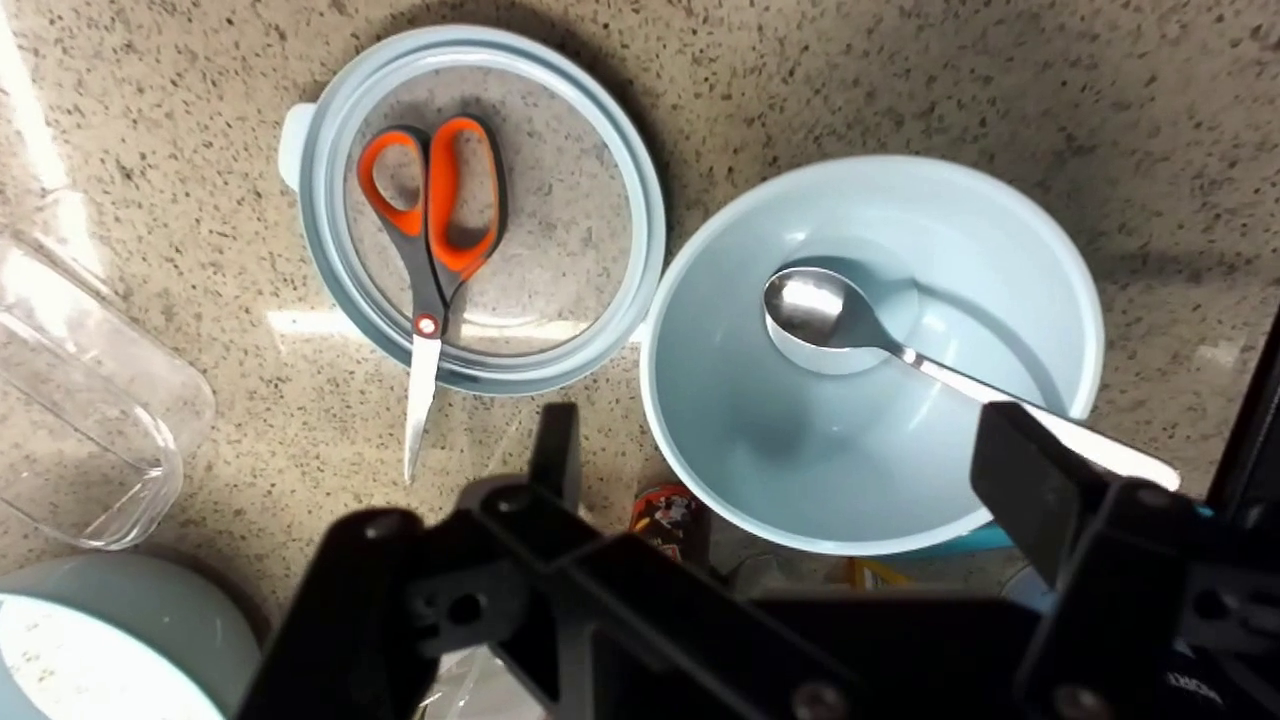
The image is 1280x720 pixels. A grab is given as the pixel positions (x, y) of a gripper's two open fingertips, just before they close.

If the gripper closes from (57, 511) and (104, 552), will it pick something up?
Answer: No

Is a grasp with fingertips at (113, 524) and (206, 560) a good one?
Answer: No

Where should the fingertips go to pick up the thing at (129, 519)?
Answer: [[128, 478], [180, 528]]

